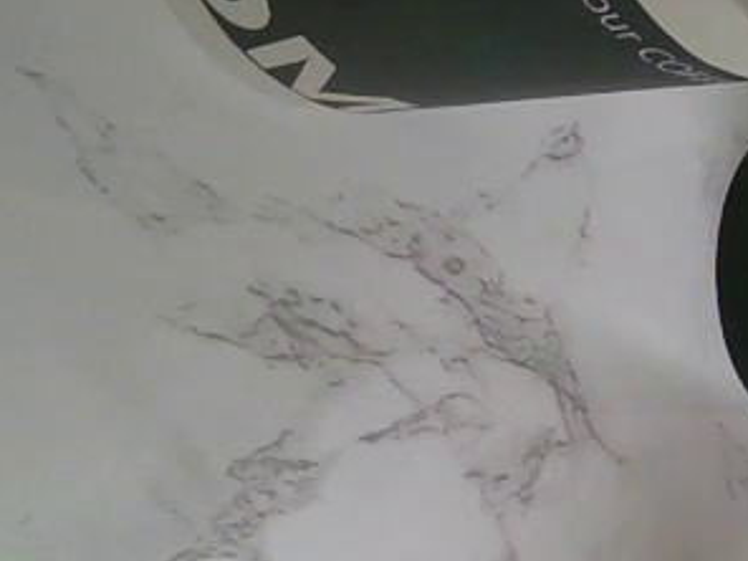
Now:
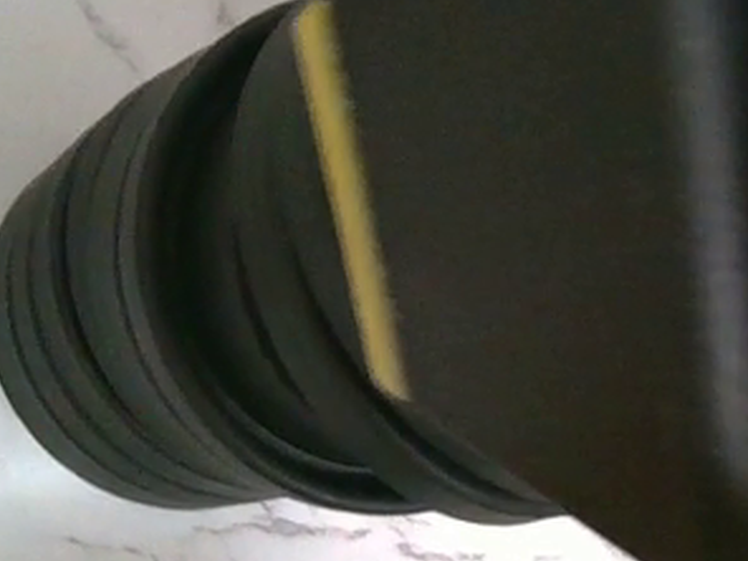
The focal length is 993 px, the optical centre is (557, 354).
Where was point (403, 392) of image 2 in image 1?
moved
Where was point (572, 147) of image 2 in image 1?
out of view
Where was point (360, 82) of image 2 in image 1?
moved
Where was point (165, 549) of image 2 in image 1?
out of view
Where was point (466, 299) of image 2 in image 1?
out of view
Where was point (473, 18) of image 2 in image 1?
out of view
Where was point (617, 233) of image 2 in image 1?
out of view
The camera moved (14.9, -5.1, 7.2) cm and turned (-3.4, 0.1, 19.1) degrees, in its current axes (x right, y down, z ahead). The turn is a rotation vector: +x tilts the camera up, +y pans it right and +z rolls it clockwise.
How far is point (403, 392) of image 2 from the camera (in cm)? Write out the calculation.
Same point in image 1: it moved, so can't triangulate
Depth by eye ≈ 9.0 cm
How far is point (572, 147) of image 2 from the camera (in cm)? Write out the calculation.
Same point in image 1: out of view, so can't triangulate
Depth by eye ≈ 6.7 cm
